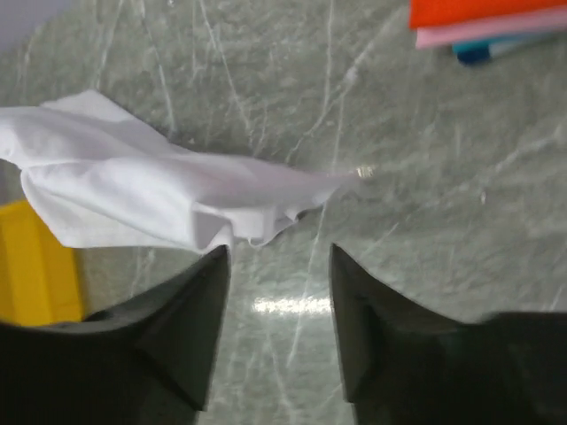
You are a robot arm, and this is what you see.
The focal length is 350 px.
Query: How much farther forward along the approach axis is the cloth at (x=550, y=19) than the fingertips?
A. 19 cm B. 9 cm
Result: A
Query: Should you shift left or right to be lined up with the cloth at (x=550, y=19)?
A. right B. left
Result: A
